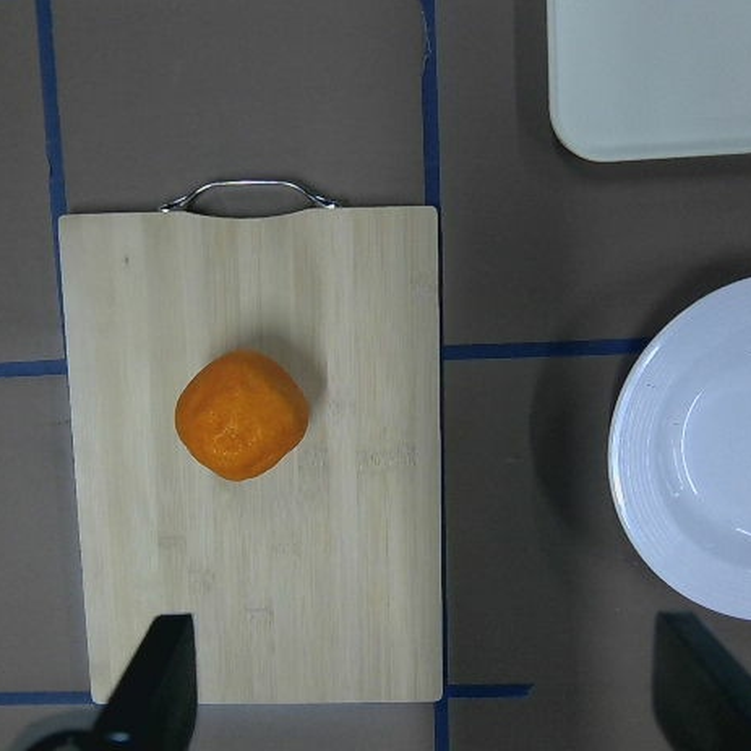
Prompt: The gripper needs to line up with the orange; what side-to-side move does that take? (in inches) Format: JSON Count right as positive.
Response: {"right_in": -3.1}

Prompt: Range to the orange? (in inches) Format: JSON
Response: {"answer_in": 16.7}

